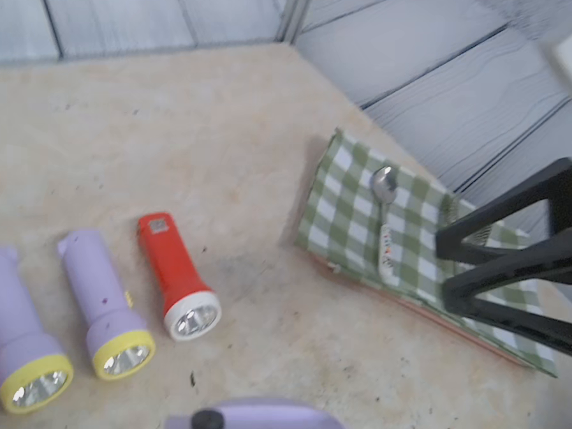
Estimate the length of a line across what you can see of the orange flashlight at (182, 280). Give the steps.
True size ≈ 11.1 cm
Edge pixels: (161, 212), (199, 335)
Size in the image = √((199 − 161)² + (335 − 212)²) = 129 px
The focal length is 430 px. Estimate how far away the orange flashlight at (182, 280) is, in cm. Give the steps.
Distance from the camera = focal length × true size ÷ size in the image = 430 × 11.1 ÷ 129 = 37.0 cm
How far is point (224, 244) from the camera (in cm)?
44.3
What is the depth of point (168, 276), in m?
0.353
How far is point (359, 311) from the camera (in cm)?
44.7
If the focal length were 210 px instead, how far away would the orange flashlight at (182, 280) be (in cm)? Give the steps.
Distance from the camera = focal length × true size ÷ size in the image = 210 × 11.1 ÷ 129 = 18.1 cm
